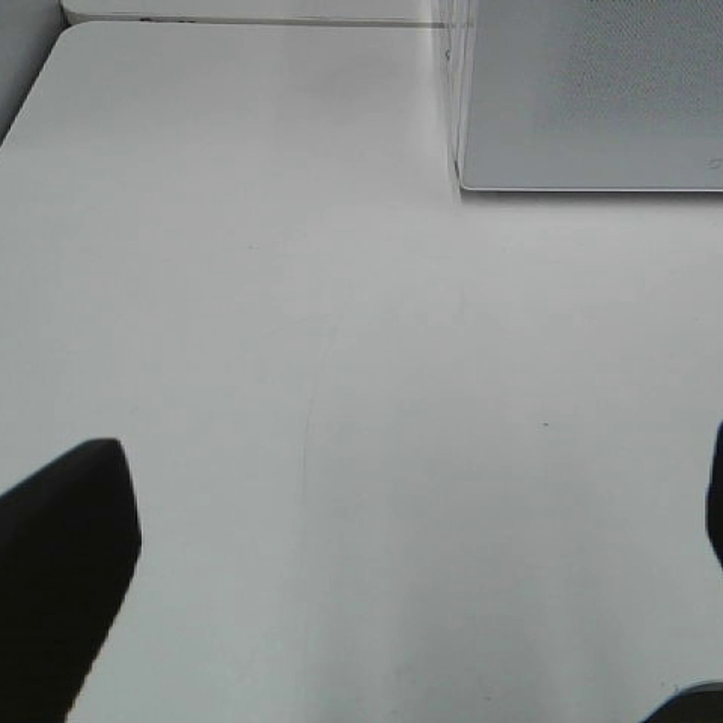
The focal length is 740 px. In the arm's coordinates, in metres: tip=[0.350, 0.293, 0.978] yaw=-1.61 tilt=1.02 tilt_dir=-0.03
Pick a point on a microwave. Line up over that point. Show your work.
Microwave: pixel (684, 91)
Where the gripper would land: below the image
Gap right in the image ≈ 0.167 m
Gap up in the image ≈ 0.361 m
Image right, in the arm's axes = (cos(yaw), sin(yaw)) = (cos(-1.61), sin(-1.61)) = (-0.039, -0.999)
Image up, in the arm's axes = (-sin(yaw), cos(yaw)) = (0.999, -0.039)
Move = gap right · image right + gap up · image up = 0.167 · (-0.039, -0.999) + 0.361 · (0.999, -0.039) = (0.354, -0.181) m
Target = tip + move = (0.350, 0.293) + (0.354, -0.181) = (0.704, 0.112) m
Length of the move = √(0.354² + (-0.181)²) = 0.398 m
Lined up already (within 0.02 m)? 0.398 ≥ 0.02, so no
